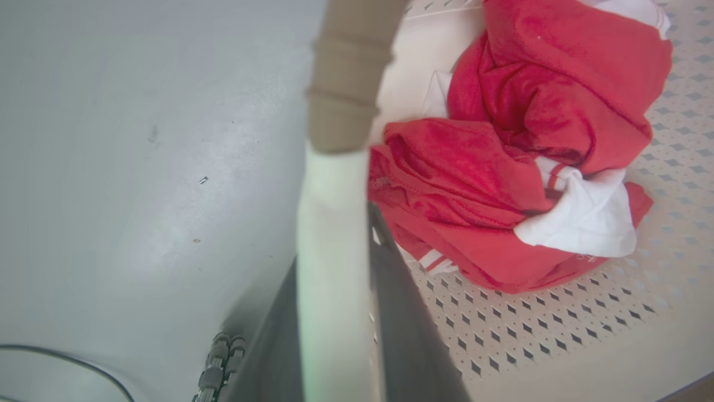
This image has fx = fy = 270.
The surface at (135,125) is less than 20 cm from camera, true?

no

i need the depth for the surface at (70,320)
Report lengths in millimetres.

Its depth is about 331 mm.

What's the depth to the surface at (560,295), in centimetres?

Around 22.7 cm.

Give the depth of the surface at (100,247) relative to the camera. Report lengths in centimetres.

31.2 cm, roughly.

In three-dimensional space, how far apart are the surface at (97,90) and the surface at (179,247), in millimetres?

Best guess: 190 mm.

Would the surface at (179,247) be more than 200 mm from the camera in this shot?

yes

